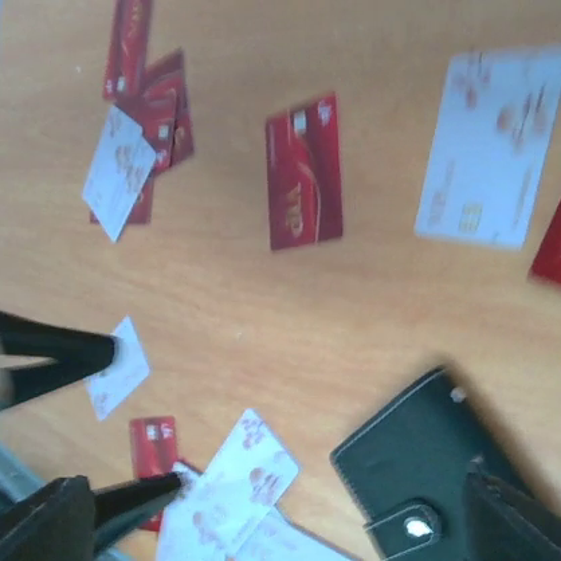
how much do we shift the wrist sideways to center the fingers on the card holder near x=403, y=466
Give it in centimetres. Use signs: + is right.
6.1
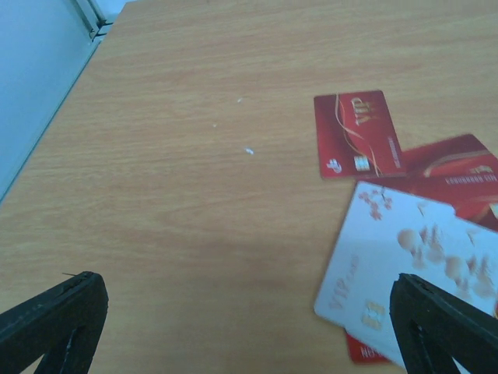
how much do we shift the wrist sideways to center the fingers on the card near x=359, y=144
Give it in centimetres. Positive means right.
7.7
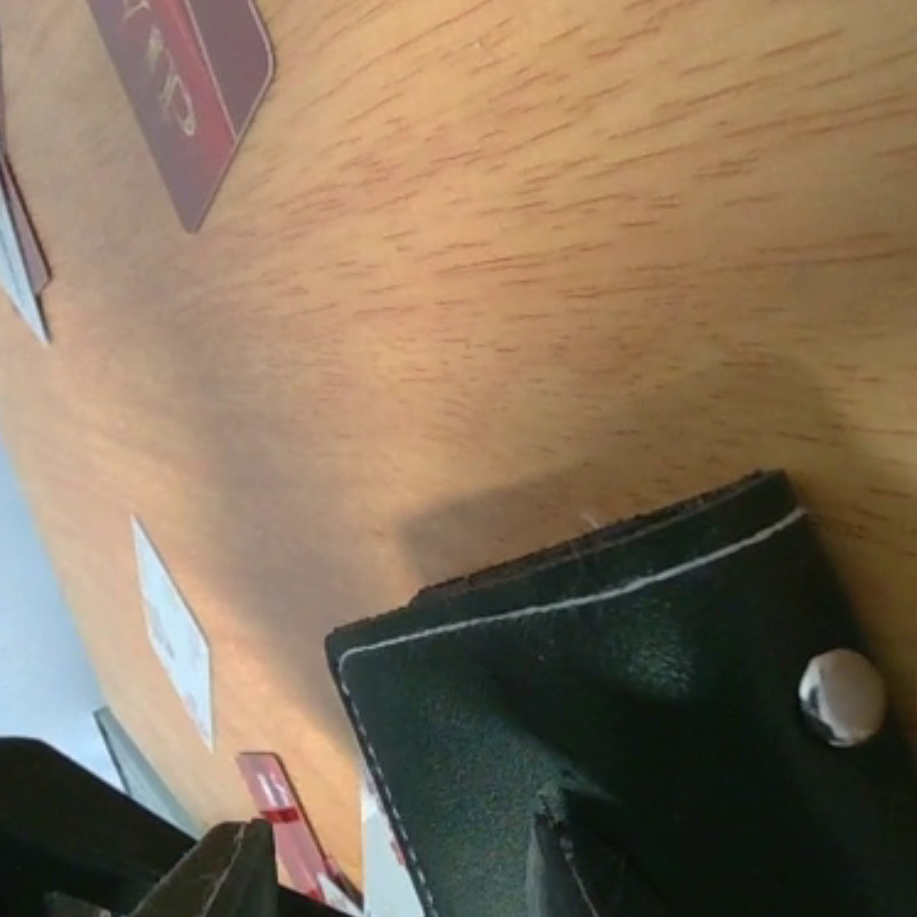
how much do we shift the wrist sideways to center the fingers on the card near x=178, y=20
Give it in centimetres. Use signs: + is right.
-3.2
